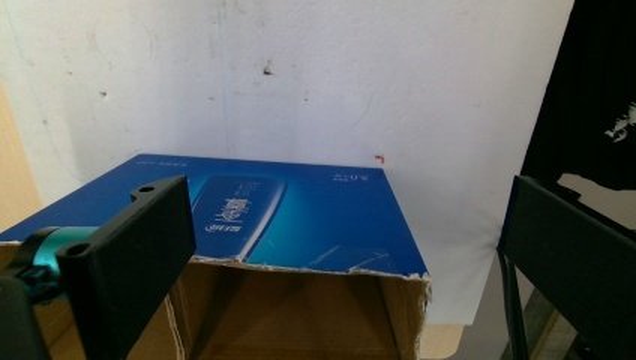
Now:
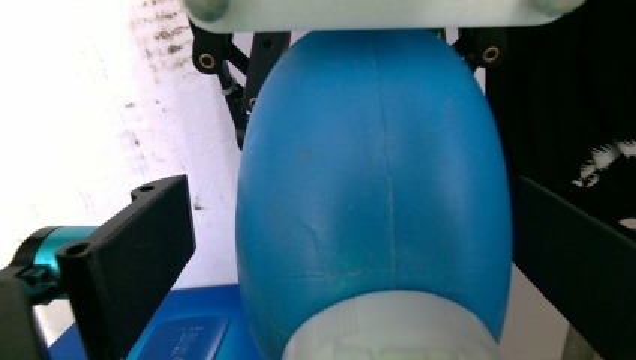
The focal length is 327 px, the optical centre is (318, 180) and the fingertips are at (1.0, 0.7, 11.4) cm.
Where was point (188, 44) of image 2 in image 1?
out of view
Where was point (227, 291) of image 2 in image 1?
[287, 166]
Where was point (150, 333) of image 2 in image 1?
[204, 183]
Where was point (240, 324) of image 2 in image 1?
[299, 186]
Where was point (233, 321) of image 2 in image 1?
[290, 184]
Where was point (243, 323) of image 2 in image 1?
[302, 187]
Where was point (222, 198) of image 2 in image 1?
[294, 67]
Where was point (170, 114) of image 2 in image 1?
out of view
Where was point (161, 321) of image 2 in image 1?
[216, 175]
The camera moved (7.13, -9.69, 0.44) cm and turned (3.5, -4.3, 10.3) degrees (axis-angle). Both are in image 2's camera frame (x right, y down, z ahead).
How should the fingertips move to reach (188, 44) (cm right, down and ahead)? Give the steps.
In image 1: out of view, so can't triangulate
Depth by eye ≈ 25.2 cm
Right of the camera = (x - centre x) × depth / focal length = (188 - 318) × 25.2 / 327 = -10.0 cm
Down from the camera = (y - centre y) × depth / focal length = (44 - 180) × 25.2 / 327 = -10.5 cm
From the fingertips = (right, down, depth) - fingertips = (-10.0, -10.5, 25.2) - (1.0, 0.7, 11.4) = (-11.0, -11.2, 13.8) cm
Between the fingers? no
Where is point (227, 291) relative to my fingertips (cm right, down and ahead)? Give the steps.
In image 1: (287, 166)
Lens distortion: small
With the camera's turn undone = (287, 166) rotated by (-3.5, 4.3, -10.3) degrees = (311, 189)
Shift in y = 189 - 291 = -102 px
Pixels from centre = 189 - 180 = 9 px
Depth = (focal length × move down - pixels from centre × move ahead) / shift = (327 × (-9.69) - 9 × 0.44) / (-102) = (-3168.63 - 3.96) / (-102) = -3172.59 / (-102) = 31.1 cm
Right of the camera ≈ -8.7 cm
Down from the camera ≈ 10.7 cm
From the fingertips = (right, down, depth) - fingertips = (-8.7, 10.7, 31.1) - (1.0, 0.7, 11.4) = (-9.7, 10.0, 19.7) cm
Between the fingers? no
